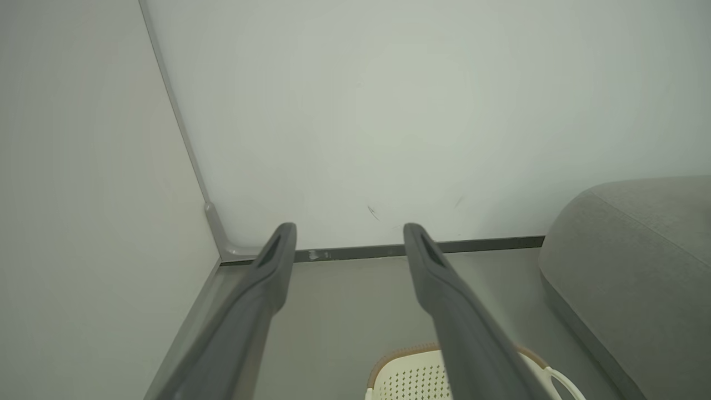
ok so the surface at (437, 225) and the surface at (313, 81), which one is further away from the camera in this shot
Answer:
The surface at (437, 225)
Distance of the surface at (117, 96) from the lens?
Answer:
50.8 centimetres
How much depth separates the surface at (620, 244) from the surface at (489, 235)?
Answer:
43.8 centimetres
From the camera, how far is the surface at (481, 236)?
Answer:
90.1 centimetres
